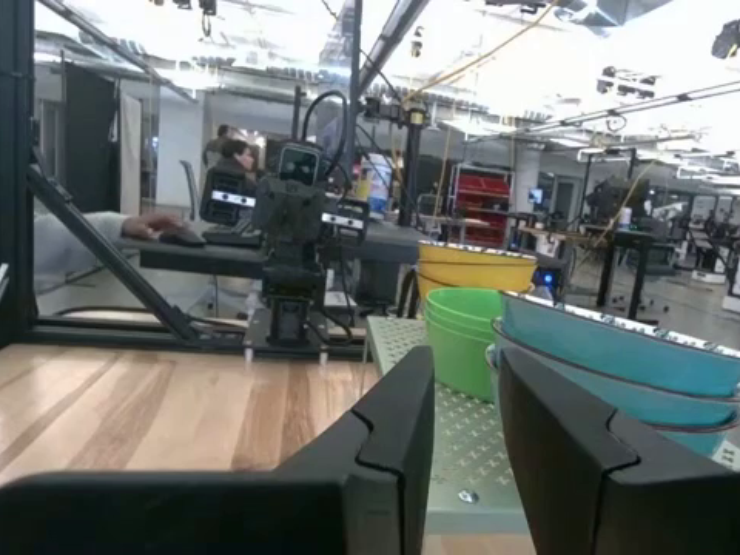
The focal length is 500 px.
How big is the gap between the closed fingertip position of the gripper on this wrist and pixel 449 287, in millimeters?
316

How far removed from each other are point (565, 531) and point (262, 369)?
66.9 cm

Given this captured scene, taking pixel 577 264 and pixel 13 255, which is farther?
pixel 577 264

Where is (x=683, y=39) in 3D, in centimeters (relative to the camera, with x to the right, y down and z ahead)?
(289.6, -220.3, 434.9)

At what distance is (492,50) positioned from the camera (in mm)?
4430

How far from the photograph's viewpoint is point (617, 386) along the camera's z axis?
0.200 meters

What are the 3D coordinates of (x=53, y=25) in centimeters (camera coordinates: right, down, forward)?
(-265.9, -212.9, 447.1)

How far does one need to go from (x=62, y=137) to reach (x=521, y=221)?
3805 millimetres

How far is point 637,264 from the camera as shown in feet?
14.502

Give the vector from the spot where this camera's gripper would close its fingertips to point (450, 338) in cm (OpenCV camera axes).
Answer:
(3.4, 2.2, 22.6)

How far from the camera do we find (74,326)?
0.761 m

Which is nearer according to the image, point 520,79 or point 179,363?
point 179,363

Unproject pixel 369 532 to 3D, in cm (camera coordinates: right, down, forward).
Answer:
(0.0, 2.1, 4.2)

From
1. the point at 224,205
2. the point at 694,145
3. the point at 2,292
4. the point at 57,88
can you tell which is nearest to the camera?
the point at 224,205

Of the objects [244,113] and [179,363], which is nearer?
[179,363]

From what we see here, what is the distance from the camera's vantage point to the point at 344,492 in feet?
0.115

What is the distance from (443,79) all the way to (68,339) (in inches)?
176.00

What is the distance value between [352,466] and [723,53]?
555.9 cm

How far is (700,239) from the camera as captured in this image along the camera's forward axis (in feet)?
15.940

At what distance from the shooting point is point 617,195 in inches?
183.01

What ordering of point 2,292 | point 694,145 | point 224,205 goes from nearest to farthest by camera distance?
point 224,205
point 2,292
point 694,145

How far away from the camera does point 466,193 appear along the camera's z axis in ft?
15.539

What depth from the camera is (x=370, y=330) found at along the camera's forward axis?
47.9 cm

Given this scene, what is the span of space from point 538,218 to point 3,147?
4626 mm

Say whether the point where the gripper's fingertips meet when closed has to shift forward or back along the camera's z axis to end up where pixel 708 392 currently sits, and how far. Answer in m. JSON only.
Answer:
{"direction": "forward", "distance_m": 0.093}

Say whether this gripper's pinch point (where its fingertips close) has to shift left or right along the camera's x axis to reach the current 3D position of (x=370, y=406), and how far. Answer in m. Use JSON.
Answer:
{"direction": "left", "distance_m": 0.020}

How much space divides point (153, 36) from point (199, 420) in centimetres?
491.4
